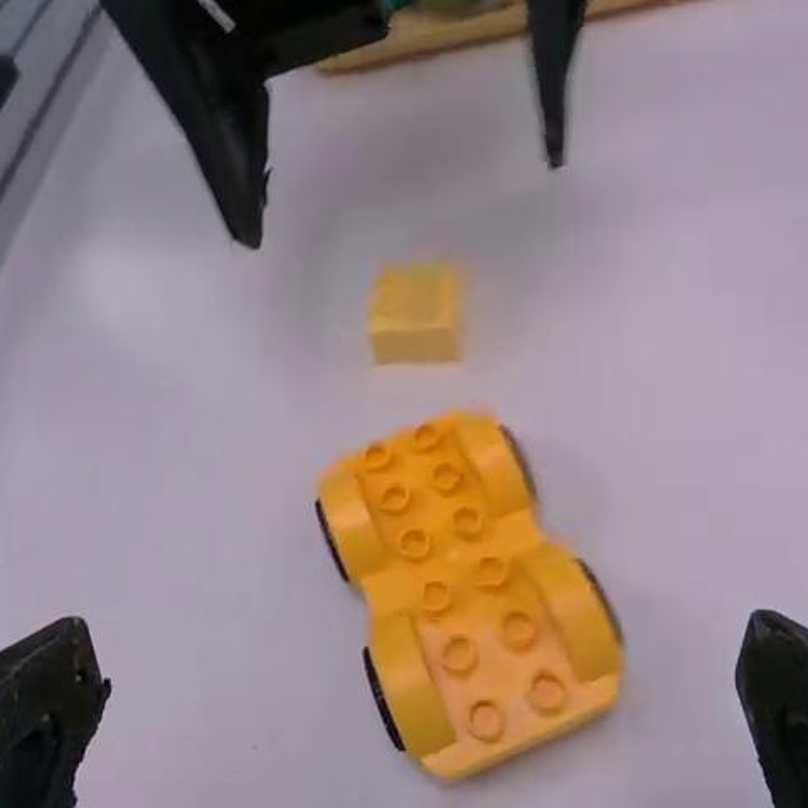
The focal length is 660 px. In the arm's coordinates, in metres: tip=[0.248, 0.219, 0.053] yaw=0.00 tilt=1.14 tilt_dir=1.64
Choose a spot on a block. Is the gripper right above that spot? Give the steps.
Block: at (418, 302)
Spot straight below the gripper: (467, 759)
Gap right in the image ≈ -0.010 m
Gap up in the image ≈ 0.155 m
Image right, in the arm's axes = (cos(yaw), sin(yaw)) = (cos(0.00), sin(0.00)) = (1.000, 0.000)
Image up, in the arm's axes = (-sin(yaw), cos(yaw)) = (0.000, 1.000)
Move = gap right · image right + gap up · image up = -0.010 · (1.000, 0.000) + 0.155 · (0.000, 1.000) = (-0.010, 0.155) m
Goal = tip + move = (0.248, 0.219) + (-0.010, 0.155) = (0.238, 0.374) m
Length of the move = √((-0.010)² + 0.155²) = 0.155 m
Lined up (within 0.02 m)? 0.155 ≥ 0.02, so no
